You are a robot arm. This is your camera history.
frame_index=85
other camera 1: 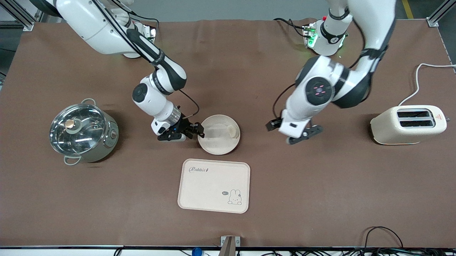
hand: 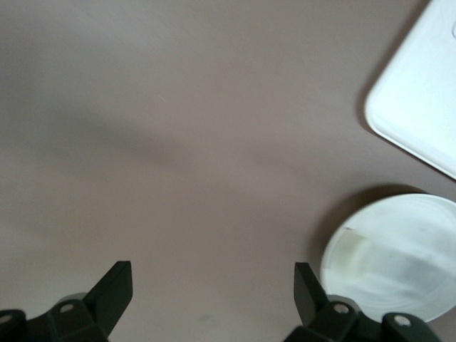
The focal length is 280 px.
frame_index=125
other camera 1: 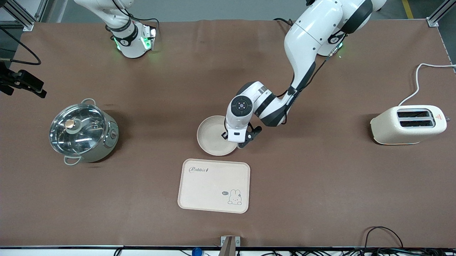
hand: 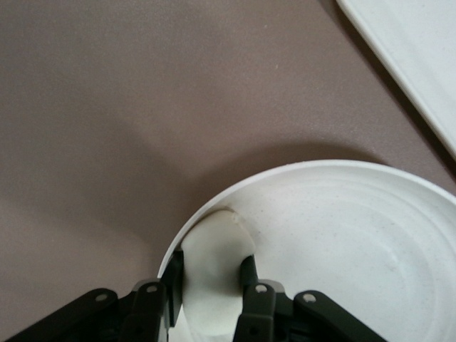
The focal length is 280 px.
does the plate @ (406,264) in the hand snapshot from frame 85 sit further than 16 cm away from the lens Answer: yes
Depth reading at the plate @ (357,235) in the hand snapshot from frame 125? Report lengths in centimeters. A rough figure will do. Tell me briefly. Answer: About 16 cm.
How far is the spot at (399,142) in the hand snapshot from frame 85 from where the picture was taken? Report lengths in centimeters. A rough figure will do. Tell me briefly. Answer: That's 32 cm.
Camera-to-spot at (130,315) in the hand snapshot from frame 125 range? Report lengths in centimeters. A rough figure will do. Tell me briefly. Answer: 9 cm.
